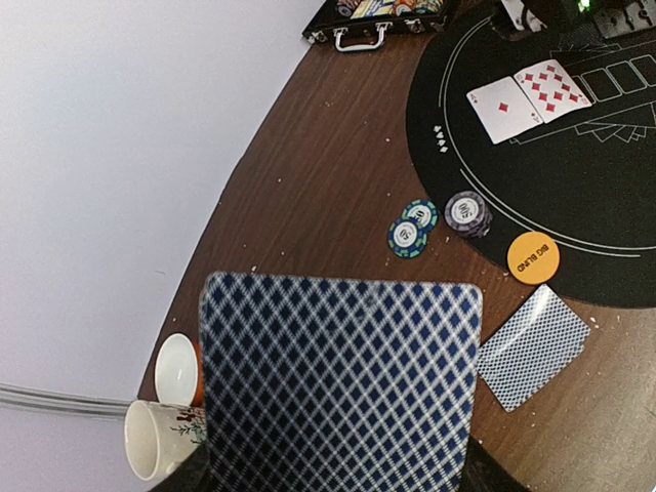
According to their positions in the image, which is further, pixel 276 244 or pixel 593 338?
pixel 276 244

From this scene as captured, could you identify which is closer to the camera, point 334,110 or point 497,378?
point 497,378

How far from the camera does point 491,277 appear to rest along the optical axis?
0.296 meters

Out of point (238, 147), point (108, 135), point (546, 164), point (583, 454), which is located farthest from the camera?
point (238, 147)

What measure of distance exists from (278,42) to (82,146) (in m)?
0.394

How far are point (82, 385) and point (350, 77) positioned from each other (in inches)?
28.93

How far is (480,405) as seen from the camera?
0.265m

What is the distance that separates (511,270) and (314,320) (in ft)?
0.890

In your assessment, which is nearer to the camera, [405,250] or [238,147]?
[405,250]

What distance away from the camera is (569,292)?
24.9cm

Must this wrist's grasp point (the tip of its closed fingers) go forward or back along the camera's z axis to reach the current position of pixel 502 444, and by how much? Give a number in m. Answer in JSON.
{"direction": "forward", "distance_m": 0.149}

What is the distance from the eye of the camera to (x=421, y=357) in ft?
0.202

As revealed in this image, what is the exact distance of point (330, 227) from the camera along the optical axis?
421 millimetres

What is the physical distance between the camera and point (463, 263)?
31.6 centimetres

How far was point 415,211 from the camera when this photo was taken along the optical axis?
1.177 feet

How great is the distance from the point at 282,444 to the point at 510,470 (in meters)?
0.272

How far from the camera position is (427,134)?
1.248ft

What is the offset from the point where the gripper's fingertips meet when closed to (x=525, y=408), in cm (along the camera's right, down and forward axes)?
(15.8, 7.7, 14.9)

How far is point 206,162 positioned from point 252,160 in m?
0.084

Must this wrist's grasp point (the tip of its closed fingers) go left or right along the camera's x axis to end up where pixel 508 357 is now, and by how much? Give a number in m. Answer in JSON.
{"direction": "right", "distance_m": 0.147}

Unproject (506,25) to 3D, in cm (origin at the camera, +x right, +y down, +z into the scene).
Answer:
(14.0, -19.1, 21.8)

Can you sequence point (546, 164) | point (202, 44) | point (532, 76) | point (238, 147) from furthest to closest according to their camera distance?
point (238, 147)
point (202, 44)
point (532, 76)
point (546, 164)

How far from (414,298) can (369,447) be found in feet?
0.103

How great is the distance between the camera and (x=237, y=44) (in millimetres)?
510

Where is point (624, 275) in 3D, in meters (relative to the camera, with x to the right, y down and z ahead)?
(0.244, 0.016, 0.223)

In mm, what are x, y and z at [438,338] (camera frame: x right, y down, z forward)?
(19, 16, 62)

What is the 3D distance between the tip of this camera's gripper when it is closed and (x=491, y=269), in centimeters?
25.2
